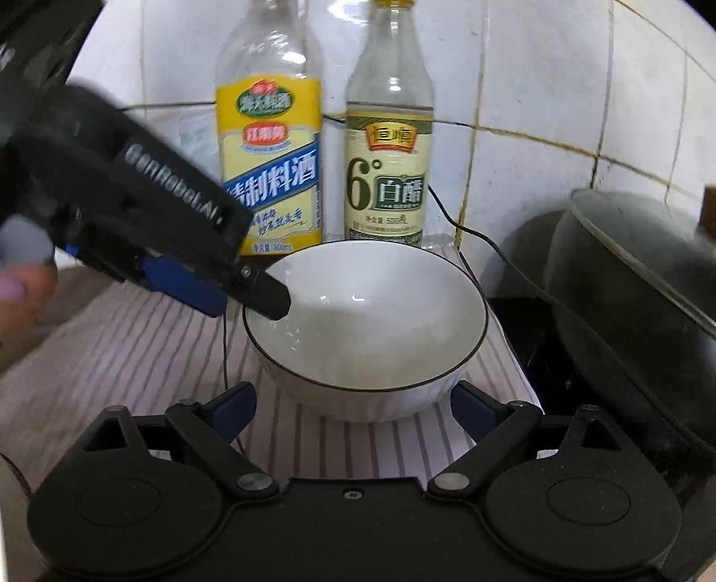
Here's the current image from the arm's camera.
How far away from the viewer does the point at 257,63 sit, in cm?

17.2 cm

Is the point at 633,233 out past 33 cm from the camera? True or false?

false

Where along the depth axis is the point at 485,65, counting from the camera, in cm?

22.0 cm

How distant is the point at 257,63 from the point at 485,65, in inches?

7.7 in

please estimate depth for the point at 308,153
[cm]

20.5 cm

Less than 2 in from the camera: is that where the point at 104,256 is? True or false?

false

